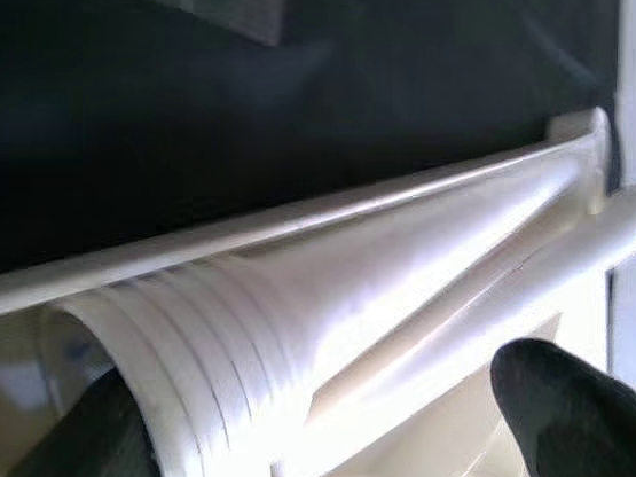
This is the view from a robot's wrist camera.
point (264, 98) farther than point (31, 290) by: 6.2 cm
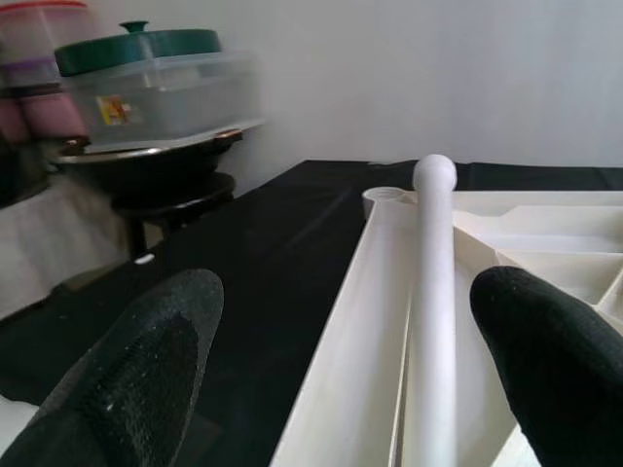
point (30, 117) farther than point (186, 397) by: 81.8 cm
